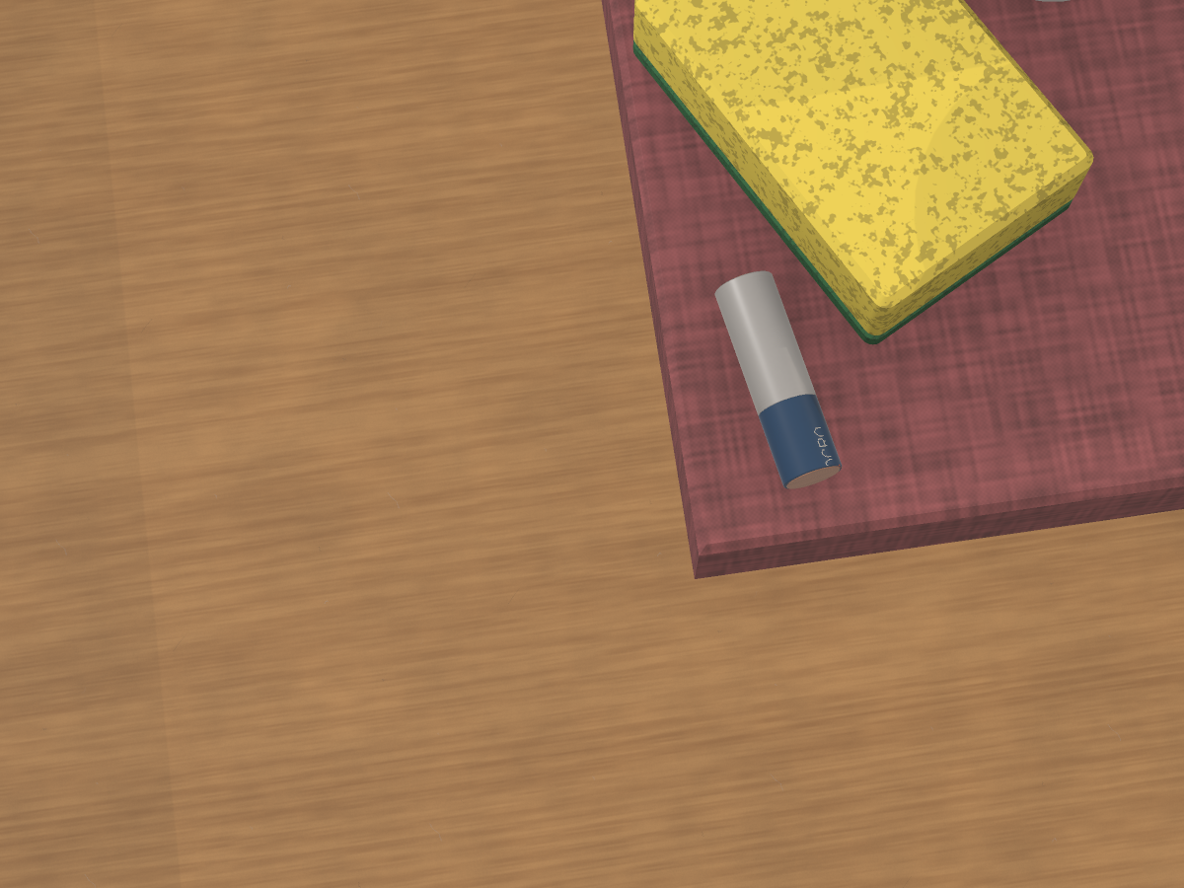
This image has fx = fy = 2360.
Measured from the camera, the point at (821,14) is 1.8 feet away.
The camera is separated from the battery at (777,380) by 1.8 feet.
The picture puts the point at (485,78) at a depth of 4.9 feet.
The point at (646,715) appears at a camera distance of 4.6 feet.
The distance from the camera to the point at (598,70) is 4.9 feet.
